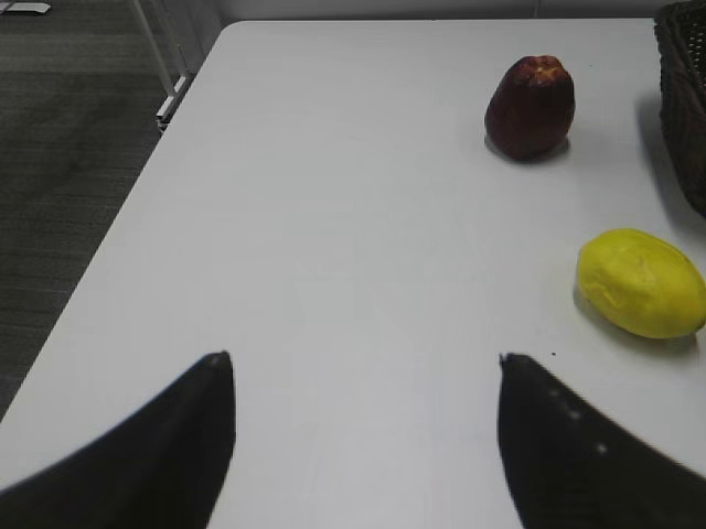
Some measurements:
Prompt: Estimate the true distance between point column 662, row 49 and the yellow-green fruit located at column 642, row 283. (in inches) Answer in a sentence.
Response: The 3D distance between point column 662, row 49 and the yellow-green fruit located at column 642, row 283 comes to 10 inches.

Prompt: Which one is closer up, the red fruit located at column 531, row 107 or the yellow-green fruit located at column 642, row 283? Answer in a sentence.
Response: Comparing the red fruit located at column 531, row 107 and the yellow-green fruit located at column 642, row 283, the smaller distance from the camera belongs to the yellow-green fruit.

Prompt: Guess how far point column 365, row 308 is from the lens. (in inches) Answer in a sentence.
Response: Looking through the camera, point column 365, row 308 is about 18 inches away.

